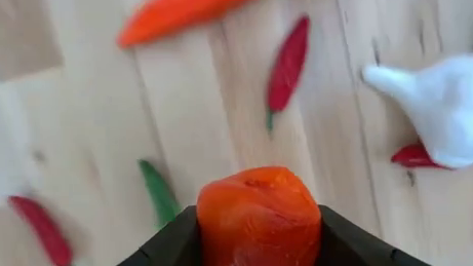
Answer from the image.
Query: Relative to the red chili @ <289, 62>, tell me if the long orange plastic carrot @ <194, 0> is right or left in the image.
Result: left
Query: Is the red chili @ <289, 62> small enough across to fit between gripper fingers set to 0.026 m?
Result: yes
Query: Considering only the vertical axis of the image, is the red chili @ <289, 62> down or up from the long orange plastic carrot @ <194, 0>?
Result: down
